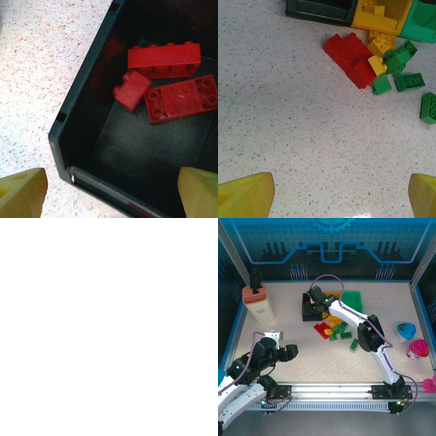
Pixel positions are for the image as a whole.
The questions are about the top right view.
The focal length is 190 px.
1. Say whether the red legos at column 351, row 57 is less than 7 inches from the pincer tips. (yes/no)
No.
